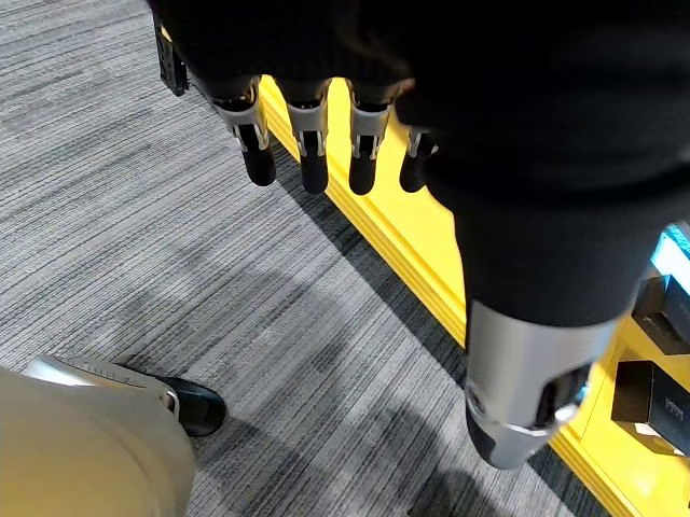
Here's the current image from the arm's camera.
I need to know which of the surface at column 316, row 290 and the surface at column 477, row 327 is farther from the camera.
The surface at column 316, row 290

Which has the lower depth value, the surface at column 415, row 204 or the surface at column 499, row 462?
The surface at column 499, row 462

Is the surface at column 130, row 292 or the surface at column 367, row 114 the nearer one?
The surface at column 367, row 114

